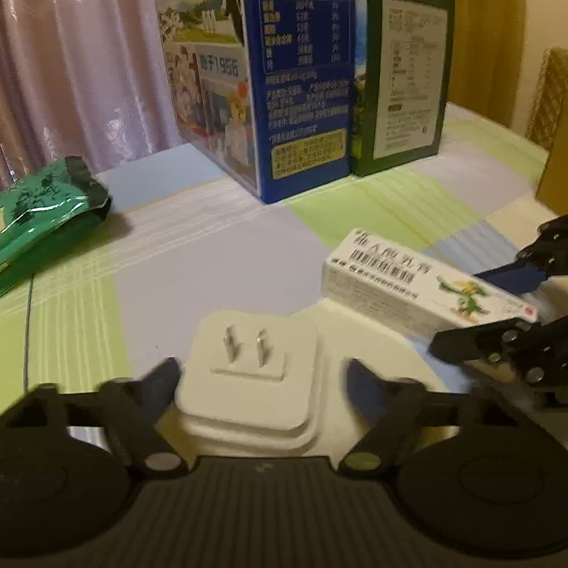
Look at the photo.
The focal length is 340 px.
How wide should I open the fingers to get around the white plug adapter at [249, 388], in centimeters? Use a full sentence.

The white plug adapter at [249, 388] is roughly 5.9 cm across.

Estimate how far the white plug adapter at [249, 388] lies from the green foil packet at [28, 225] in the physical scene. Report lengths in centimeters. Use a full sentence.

The green foil packet at [28, 225] and the white plug adapter at [249, 388] sit about 20.3 cm from each other.

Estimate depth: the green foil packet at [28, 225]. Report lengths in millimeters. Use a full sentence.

The range from the camera to the green foil packet at [28, 225] is 207 mm.

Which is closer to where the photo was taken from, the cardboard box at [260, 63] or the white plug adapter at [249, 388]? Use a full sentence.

Of the cardboard box at [260, 63] and the white plug adapter at [249, 388], the shallower in depth is the white plug adapter.

